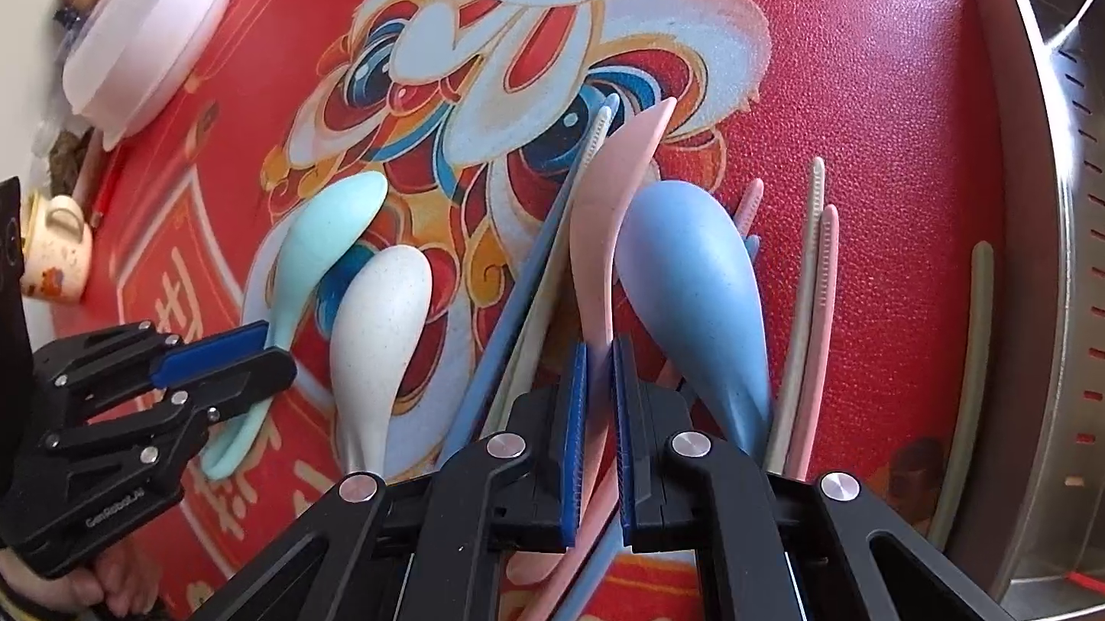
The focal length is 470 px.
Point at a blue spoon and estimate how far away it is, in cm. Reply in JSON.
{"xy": [694, 270], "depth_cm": 11.9}
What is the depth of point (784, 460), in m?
0.11
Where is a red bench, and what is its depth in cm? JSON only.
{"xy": [872, 56], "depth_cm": 15.0}
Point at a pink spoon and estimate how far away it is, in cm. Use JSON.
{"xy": [605, 224], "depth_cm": 12.0}
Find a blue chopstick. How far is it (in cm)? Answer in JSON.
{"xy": [528, 286], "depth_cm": 14.7}
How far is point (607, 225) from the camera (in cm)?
12.0
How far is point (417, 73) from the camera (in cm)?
19.0
